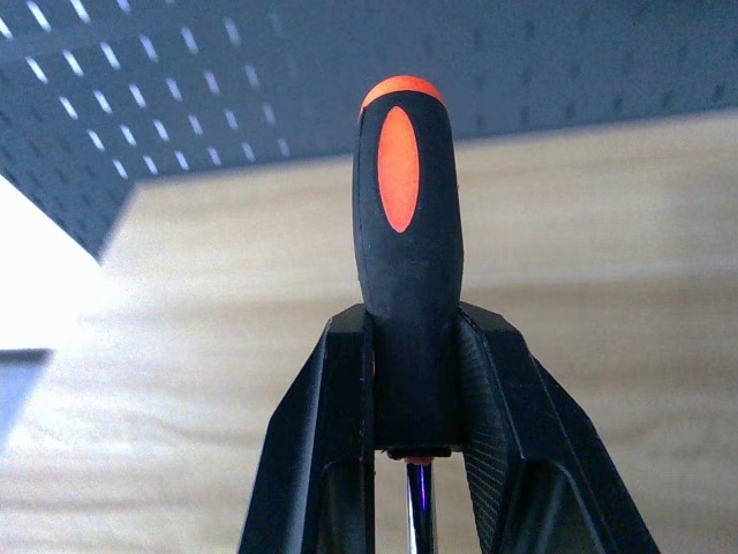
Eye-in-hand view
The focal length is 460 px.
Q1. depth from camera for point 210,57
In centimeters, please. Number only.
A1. 27.1

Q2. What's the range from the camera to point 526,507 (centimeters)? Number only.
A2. 6.2

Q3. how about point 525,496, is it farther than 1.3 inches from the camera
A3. Yes.

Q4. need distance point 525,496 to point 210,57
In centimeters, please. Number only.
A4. 29.1

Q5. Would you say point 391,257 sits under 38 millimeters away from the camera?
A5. No.

